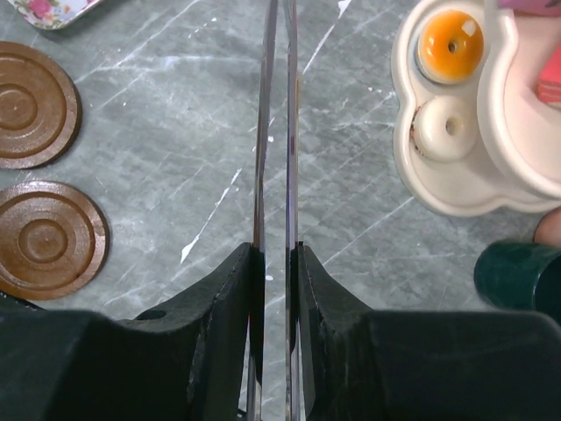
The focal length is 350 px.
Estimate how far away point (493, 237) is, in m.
0.404
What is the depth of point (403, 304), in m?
0.388
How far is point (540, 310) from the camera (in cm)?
38.7
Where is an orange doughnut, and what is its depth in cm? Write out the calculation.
Location: (450, 39)
Endpoints: (417, 47), (483, 47)
Size in the image = 483 - 417 = 66 px
Real size ≈ 6.8 cm
Depth = focal length · real size / size in the image = 350 · 6.8 / 66 = 36.1 cm
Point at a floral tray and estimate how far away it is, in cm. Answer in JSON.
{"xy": [44, 17], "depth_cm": 30.7}
